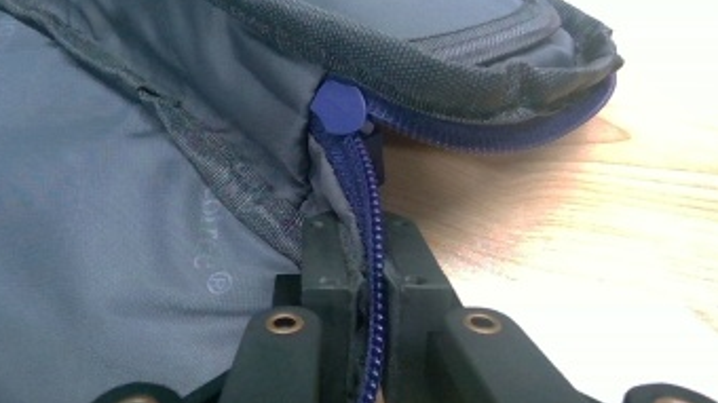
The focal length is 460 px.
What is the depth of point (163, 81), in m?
0.142
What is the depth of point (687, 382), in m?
0.102
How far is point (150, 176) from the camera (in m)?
0.119
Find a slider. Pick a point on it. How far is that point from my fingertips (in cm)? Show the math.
Where the fingertips would meet: at (352, 250), depth ≈ 11.2 cm
Slider: at (336, 104), depth ≈ 9.2 cm
Forward = object depth - fingertip depth = 9.2 - 11.2 = -2.0 cm
Right of the fingertips ≈ -0.5 cm
Down from the fingertips ≈ -3.0 cm
Straight-line distance = √(forward² + right² + down²) = √((-2.0)² + (-0.5)² + (-3.0)²) = 3.6 cm
